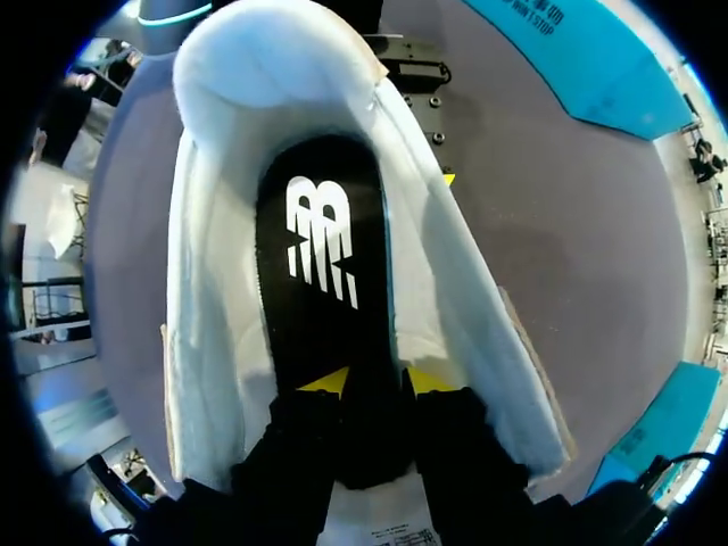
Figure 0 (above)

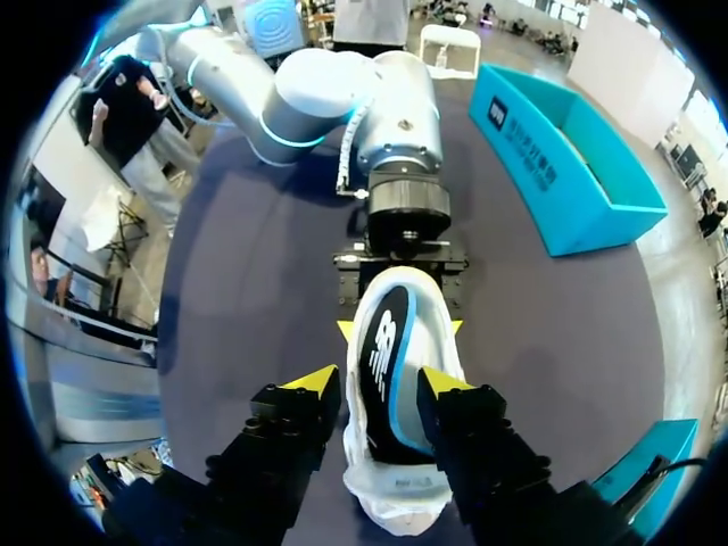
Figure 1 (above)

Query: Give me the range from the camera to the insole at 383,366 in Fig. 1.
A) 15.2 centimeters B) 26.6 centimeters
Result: A) 15.2 centimeters
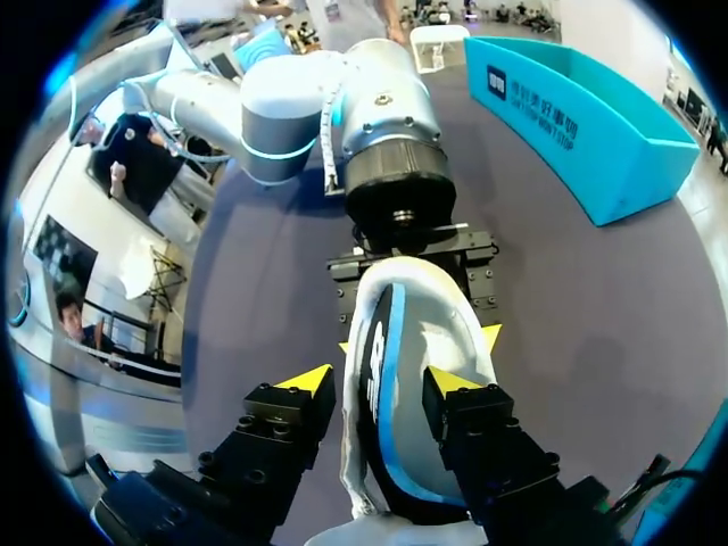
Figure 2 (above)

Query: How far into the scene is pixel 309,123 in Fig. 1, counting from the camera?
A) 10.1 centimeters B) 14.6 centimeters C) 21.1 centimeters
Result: C) 21.1 centimeters
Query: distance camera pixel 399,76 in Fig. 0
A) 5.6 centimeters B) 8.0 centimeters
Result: B) 8.0 centimeters
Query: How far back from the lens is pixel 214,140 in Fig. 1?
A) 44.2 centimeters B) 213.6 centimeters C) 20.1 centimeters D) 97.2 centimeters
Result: A) 44.2 centimeters
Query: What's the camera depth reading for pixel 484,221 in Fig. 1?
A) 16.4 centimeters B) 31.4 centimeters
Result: B) 31.4 centimeters
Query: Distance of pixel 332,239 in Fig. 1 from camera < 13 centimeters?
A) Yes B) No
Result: B) No
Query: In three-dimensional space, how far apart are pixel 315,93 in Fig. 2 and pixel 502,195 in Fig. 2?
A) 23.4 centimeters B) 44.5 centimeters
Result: A) 23.4 centimeters
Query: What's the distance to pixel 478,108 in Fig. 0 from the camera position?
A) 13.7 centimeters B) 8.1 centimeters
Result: A) 13.7 centimeters
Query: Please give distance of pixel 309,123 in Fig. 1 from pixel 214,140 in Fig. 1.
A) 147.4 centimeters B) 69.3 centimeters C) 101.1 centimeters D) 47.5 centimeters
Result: D) 47.5 centimeters
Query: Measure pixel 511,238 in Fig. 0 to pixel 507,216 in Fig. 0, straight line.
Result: 1.4 centimeters
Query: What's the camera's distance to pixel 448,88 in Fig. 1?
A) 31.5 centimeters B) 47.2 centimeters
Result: B) 47.2 centimeters
